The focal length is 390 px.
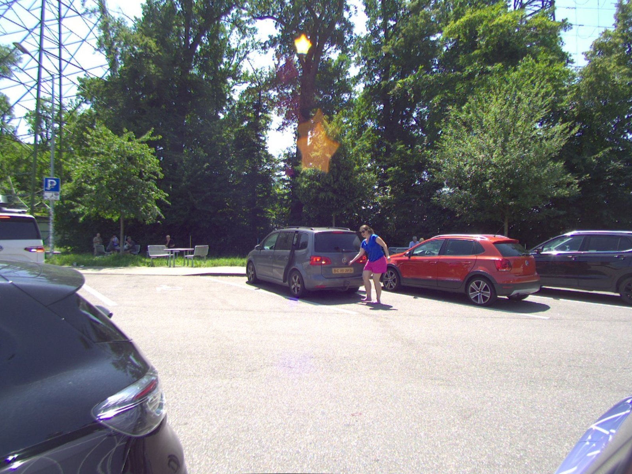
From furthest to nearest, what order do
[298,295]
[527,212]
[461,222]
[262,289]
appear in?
[461,222] → [527,212] → [262,289] → [298,295]

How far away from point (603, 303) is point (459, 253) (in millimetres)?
3191

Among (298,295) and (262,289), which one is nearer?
(298,295)

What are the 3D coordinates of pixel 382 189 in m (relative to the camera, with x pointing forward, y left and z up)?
(28.68, -4.74, 3.30)

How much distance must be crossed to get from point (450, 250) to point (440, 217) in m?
15.0

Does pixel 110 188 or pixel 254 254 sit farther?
pixel 110 188

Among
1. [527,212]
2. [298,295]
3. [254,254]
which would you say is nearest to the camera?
[298,295]

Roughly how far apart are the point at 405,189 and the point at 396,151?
2434 millimetres

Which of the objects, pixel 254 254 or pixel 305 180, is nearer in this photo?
pixel 254 254

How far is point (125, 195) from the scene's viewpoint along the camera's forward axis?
55.7 feet

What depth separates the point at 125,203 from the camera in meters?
17.3

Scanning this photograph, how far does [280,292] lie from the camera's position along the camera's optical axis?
969 cm

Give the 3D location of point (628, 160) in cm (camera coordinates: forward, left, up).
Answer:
(2069, -1554, 370)

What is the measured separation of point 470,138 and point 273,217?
17.0 metres

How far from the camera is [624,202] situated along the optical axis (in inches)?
805

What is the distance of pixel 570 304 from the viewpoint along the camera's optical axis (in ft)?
28.2

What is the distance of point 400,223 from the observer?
26689mm

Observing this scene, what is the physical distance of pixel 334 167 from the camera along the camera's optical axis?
18.7 metres

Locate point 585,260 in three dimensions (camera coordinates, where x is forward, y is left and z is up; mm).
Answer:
(9603, -6234, -515)

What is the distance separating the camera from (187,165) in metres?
25.5

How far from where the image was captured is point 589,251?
9.58m

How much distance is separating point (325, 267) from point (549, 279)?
5763 mm

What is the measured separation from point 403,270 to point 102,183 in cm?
1618
